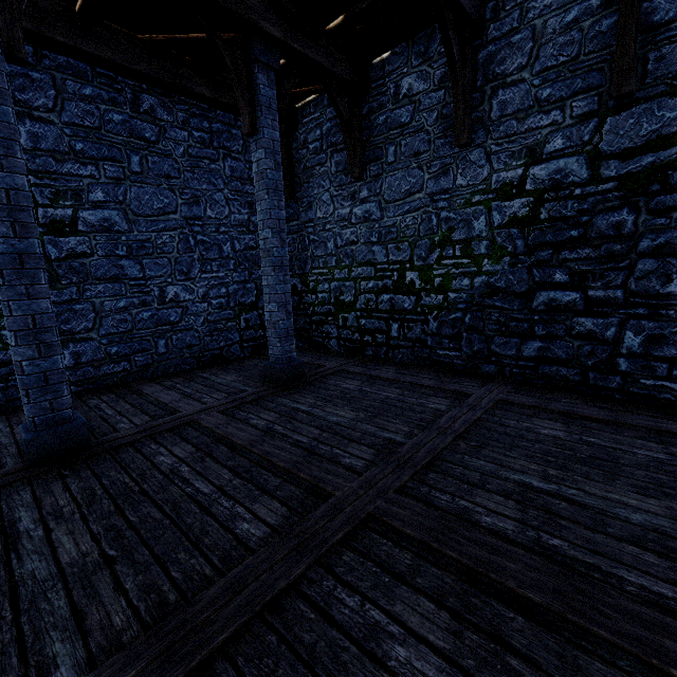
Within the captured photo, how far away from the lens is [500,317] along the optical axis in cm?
573

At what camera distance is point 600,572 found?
202 centimetres

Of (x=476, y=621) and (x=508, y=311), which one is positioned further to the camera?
(x=508, y=311)

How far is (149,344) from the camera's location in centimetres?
691

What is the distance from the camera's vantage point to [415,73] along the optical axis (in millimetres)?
6113

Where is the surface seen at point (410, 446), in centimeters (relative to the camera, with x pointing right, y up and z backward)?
(76, -114, -356)

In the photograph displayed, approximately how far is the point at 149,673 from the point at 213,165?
8.33m

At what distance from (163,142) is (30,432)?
19.3 feet

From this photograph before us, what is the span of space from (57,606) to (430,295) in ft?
20.5

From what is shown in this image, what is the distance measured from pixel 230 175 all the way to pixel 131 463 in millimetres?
6725

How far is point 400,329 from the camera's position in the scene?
284 inches

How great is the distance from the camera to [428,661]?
1.61m

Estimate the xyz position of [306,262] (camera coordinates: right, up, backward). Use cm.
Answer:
(-84, 197, -881)

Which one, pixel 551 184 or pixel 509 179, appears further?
pixel 509 179

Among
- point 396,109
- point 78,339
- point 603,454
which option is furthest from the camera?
point 396,109

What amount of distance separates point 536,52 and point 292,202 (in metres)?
5.61

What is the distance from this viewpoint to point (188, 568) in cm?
221

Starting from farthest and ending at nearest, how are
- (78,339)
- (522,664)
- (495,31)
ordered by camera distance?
(78,339) → (495,31) → (522,664)

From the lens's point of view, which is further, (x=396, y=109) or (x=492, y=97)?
(x=396, y=109)

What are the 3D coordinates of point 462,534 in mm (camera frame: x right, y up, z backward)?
(856, -1351, -2330)

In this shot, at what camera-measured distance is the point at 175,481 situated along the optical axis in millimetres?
3223

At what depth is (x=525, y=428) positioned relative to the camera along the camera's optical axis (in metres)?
3.91

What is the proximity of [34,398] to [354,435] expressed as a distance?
3.45 metres
